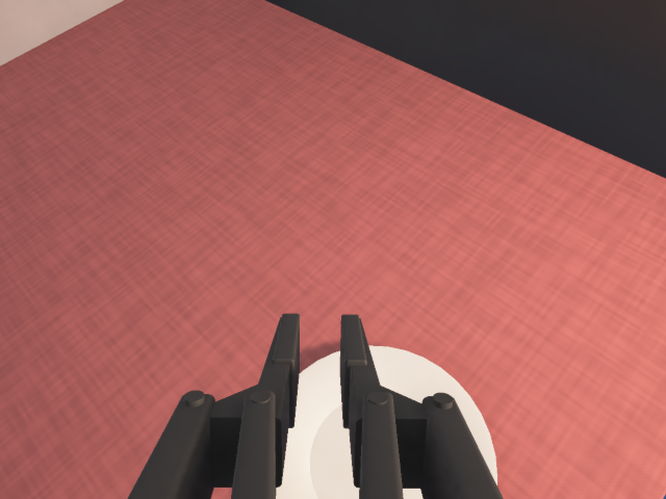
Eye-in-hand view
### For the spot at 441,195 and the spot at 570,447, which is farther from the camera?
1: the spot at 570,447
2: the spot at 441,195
2

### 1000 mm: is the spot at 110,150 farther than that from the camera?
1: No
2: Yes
1

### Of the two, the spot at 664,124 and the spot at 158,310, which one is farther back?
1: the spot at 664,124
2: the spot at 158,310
1

